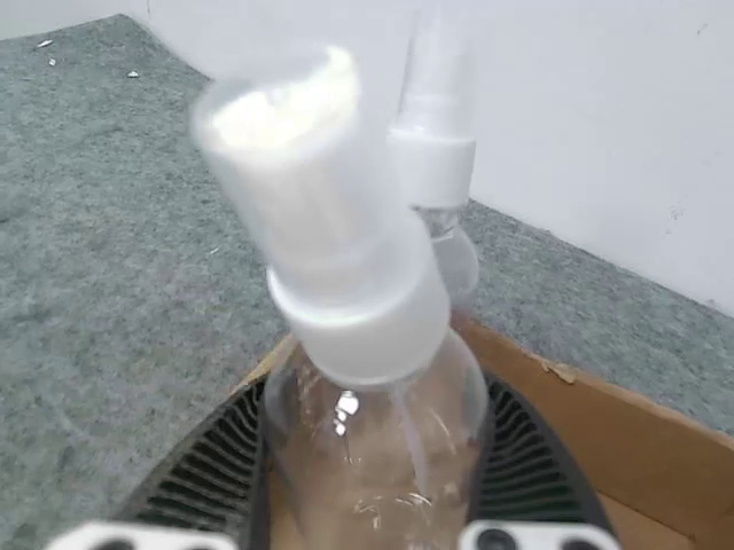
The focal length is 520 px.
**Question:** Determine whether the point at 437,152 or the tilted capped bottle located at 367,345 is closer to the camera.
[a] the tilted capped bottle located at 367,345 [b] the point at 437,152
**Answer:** [a]

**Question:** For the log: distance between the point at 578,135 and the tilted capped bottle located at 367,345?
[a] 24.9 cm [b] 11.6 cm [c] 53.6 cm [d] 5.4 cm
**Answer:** [a]

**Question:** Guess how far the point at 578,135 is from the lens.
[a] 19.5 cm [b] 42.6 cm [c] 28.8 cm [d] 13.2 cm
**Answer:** [c]

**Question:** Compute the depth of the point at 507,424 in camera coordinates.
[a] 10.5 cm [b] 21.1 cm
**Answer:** [a]

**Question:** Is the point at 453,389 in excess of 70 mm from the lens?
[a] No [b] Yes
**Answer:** [b]

